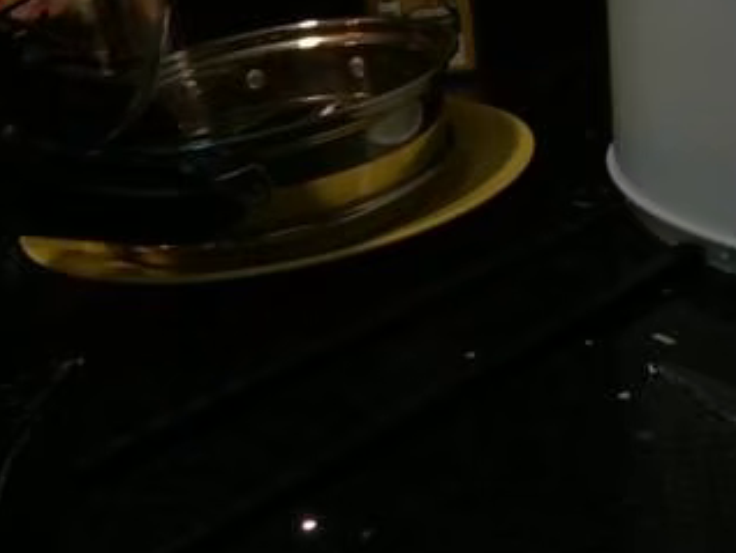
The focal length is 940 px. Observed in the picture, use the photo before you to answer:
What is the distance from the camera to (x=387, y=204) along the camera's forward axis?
35.1 centimetres

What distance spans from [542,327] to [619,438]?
60 mm

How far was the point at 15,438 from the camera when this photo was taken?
0.272ft

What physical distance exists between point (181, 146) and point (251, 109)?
0.12m

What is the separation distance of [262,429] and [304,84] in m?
0.21

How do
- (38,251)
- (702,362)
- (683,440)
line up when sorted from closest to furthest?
1. (683,440)
2. (702,362)
3. (38,251)

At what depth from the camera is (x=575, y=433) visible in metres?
0.24

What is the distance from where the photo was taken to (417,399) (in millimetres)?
259

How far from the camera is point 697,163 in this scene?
0.964 feet

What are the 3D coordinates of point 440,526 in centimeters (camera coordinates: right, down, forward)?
(1.6, 5.5, 21.1)

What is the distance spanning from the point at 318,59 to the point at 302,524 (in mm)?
264

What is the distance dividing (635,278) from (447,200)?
8.5 centimetres

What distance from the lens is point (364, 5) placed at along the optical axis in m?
0.60

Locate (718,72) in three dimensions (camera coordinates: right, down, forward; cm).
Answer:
(9.9, -5.9, 27.5)

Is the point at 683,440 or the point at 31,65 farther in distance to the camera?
the point at 31,65

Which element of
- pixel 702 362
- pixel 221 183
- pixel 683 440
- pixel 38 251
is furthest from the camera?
pixel 38 251

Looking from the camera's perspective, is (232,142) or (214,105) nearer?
(232,142)

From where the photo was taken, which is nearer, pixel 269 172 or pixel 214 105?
pixel 269 172

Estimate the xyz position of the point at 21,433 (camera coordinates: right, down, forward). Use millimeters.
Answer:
(-32, 14, 84)

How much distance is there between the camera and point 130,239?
30.7 cm

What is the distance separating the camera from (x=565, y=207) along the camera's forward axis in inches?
14.39

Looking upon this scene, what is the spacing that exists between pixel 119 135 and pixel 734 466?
279 mm

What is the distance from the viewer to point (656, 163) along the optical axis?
12.45 inches
